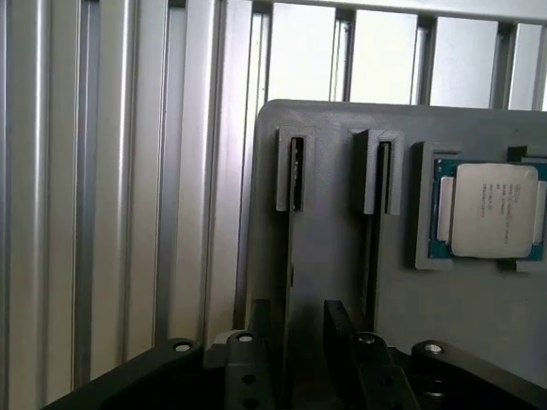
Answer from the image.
In camera coordinates, pixel (x=322, y=107) has a depth of 17.2 centimetres.
As the crow flies, pixel (x=237, y=272) to pixel (x=322, y=107) is 8.9 centimetres.
The camera depth at pixel (x=55, y=356) is 18.1 centimetres.
The z-distance from the camera to pixel (x=227, y=59) is 17.7 centimetres.
